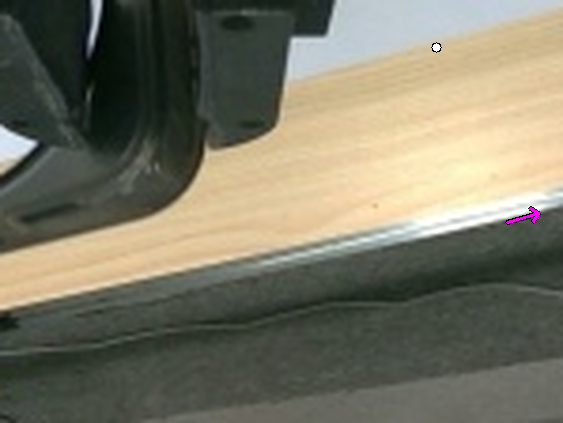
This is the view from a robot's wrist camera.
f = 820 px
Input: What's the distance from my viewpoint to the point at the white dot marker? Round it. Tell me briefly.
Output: 29 centimetres, roughly.
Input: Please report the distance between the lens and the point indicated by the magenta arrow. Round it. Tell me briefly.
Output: 129 centimetres, roughly.
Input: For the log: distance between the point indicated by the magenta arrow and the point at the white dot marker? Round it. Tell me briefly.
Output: 105 centimetres
